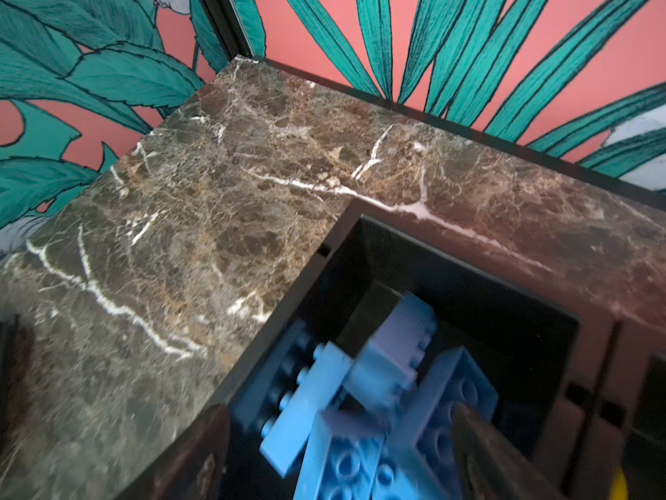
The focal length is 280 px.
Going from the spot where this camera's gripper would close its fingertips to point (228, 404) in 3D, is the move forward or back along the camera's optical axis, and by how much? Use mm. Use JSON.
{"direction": "forward", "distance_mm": 27}

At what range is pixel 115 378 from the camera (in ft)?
0.74

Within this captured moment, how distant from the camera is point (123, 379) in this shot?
223mm

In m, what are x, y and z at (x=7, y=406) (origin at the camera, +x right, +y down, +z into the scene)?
(-0.274, 0.123, 0.235)

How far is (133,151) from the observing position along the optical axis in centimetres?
36.7

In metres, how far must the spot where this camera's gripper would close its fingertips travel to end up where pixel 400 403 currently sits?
0.06

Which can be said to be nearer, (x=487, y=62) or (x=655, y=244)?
(x=655, y=244)

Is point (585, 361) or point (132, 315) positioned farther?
point (132, 315)

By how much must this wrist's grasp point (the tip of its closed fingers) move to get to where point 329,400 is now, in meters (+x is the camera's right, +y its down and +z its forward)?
(-0.003, 0.023, 0.058)

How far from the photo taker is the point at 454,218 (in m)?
0.22

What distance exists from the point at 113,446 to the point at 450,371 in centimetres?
23.9

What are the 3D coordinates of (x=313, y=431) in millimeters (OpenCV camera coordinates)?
(-10, 85, 138)

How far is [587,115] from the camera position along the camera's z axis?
21.8 cm

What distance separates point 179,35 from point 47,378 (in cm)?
41.7

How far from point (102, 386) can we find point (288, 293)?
20.3cm

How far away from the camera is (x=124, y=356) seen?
23.2 cm

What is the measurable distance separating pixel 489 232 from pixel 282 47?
0.37 metres

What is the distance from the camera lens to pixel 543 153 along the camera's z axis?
10.14 inches

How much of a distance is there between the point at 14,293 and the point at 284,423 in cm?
34.2

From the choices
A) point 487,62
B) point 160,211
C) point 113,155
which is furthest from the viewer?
point 113,155

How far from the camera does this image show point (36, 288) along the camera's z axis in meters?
0.29

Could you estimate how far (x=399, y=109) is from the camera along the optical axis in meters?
0.32

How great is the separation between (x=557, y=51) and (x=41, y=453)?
0.47m

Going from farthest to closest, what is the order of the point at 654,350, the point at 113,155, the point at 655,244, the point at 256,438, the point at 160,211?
1. the point at 113,155
2. the point at 160,211
3. the point at 655,244
4. the point at 256,438
5. the point at 654,350

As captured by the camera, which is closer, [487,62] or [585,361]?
[585,361]

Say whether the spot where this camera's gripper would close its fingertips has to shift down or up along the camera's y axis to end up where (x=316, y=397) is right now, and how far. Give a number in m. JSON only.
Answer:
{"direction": "down", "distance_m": 0.023}

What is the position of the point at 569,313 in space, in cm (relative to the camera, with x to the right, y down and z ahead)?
(9.1, 2.3, 10.6)
